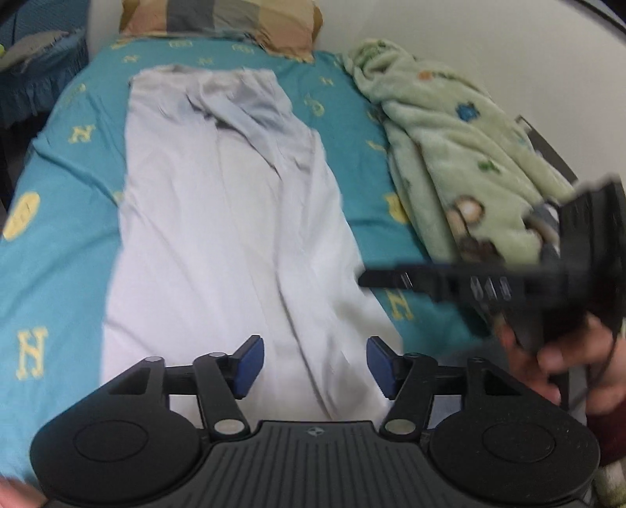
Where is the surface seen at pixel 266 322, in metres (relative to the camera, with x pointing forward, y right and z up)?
(0.255, -0.045, -0.044)

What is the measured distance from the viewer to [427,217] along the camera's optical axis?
0.422 meters

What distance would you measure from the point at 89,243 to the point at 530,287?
36.2 centimetres

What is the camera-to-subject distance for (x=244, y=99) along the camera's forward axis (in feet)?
1.260

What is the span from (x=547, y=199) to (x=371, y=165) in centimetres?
34.2

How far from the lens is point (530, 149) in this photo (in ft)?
1.359

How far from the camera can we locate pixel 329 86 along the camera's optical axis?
717 millimetres

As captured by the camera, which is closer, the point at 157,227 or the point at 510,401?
the point at 510,401

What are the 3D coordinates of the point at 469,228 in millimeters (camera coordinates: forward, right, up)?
(355, 208, 61)

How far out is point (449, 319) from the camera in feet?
1.234

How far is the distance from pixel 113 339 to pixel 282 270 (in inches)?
6.70

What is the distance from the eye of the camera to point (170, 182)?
0.958ft

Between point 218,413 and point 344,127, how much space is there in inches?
25.67

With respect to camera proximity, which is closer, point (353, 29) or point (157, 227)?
point (157, 227)

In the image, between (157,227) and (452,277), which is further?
(157,227)

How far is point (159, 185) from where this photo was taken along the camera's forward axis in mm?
282

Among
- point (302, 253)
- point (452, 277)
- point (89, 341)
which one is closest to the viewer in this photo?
point (452, 277)

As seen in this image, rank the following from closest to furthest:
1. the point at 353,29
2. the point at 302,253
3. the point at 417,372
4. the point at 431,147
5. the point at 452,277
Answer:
1. the point at 417,372
2. the point at 452,277
3. the point at 302,253
4. the point at 431,147
5. the point at 353,29

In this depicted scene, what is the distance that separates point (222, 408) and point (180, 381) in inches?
1.11

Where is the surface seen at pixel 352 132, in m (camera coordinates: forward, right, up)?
(0.594, 0.079, 0.314)

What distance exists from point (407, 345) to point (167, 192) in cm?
32.1

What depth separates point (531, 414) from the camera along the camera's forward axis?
5.3 cm

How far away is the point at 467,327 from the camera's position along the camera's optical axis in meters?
0.384
